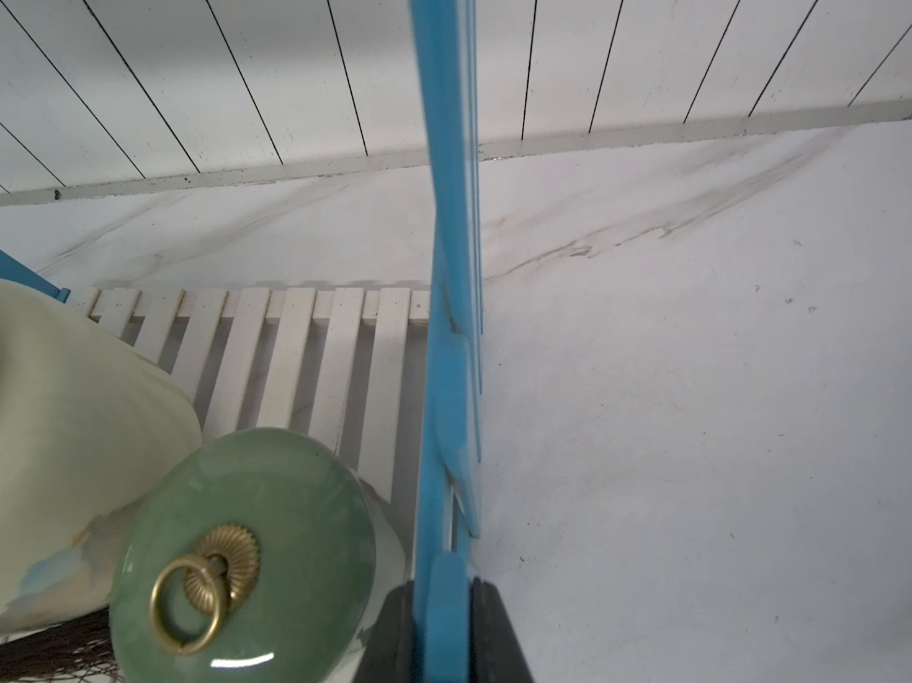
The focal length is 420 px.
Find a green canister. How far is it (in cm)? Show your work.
Location: (281, 515)
Opposite edges: (146, 499), (338, 664)
Size in the image = sqrt((338 - 146)^2 + (664 - 499)^2) = 253 px
Actual size ≈ 7.4 cm
Distance from the camera = focal length * actual size / size in the image = 420 * 7.4 / 253 = 12.3 cm
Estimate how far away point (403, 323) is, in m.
0.258
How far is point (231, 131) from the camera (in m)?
0.353
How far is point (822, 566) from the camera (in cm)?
19.9
